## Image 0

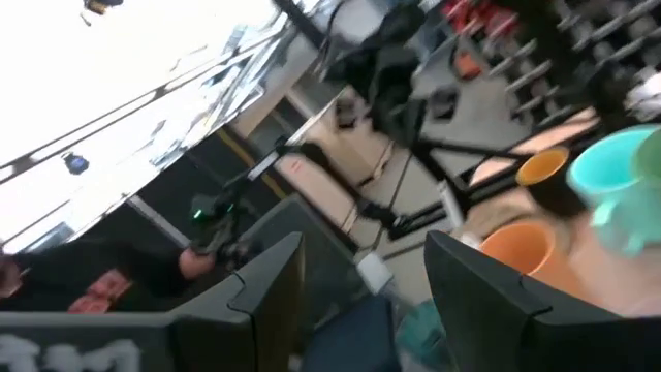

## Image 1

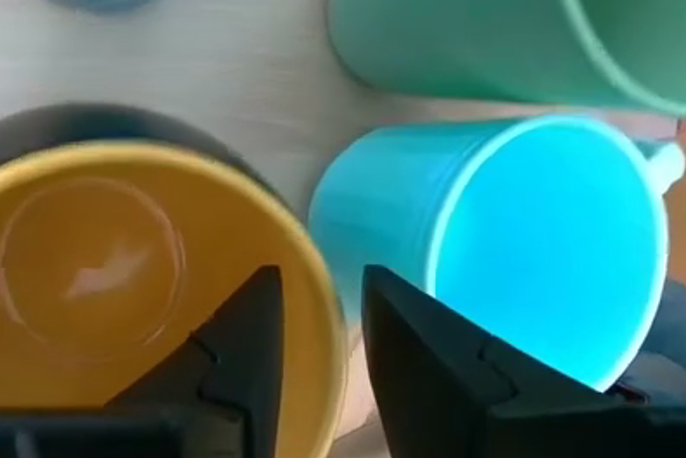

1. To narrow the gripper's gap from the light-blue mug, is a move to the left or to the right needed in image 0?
right
